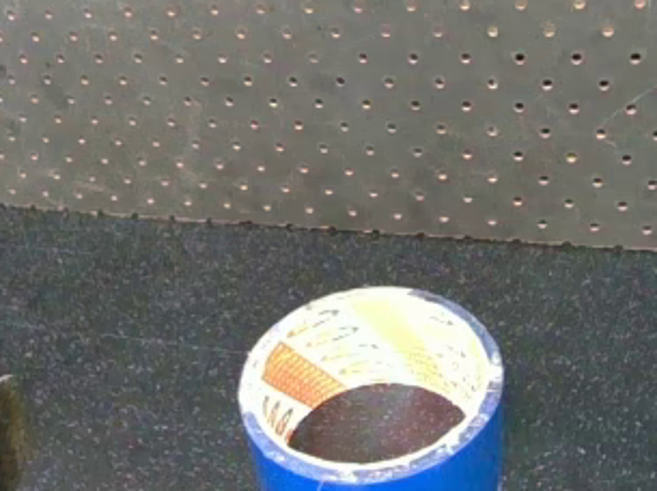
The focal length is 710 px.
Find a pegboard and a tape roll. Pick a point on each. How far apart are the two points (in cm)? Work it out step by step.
Pegboard: pixel (630, 18), depth ≈ 32.4 cm
Tape roll: pixel (371, 377), depth ≈ 30.1 cm
Gap in the image plane ≈ 19.9 cm
Depth gap = 32.4 − 30.1 = 2.3 cm
Straight-line distance = √(gap in the image plane² + depth gap²) = √(19.9² + 2.3²) = 20.0 cm
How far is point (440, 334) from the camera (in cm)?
27.4
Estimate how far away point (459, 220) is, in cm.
40.1
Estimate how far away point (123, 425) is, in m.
0.312
